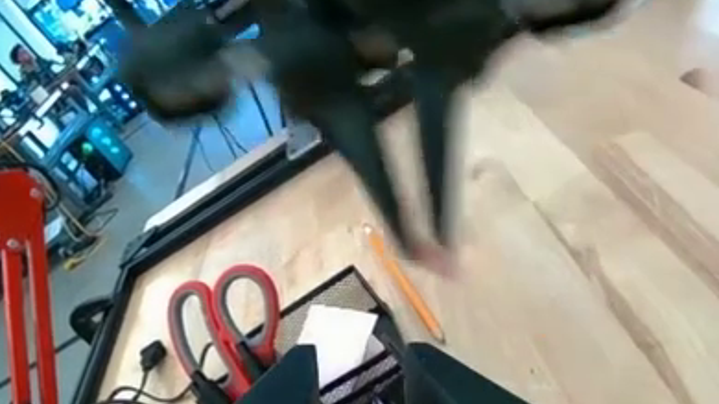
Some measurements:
what is distance between the point at (85, 308) and the point at (69, 139)
Give it in inches.

175.6 inches

Can you estimate how far the point at (710, 39) is from the point at (200, 24)? Give it in inches.

17.8 inches

At what distance from the camera does the point at (493, 185) appear? Give it in inches.

20.4 inches

Range to the point at (59, 17)? Give it in inches.

192.8 inches

i need the depth for the point at (710, 39)
Give it in inches.

20.1 inches

which of the point at (69, 139) and the point at (504, 340) does the camera see from farther away

the point at (69, 139)

distance camera the point at (85, 308)
Give it in inches.

29.4 inches

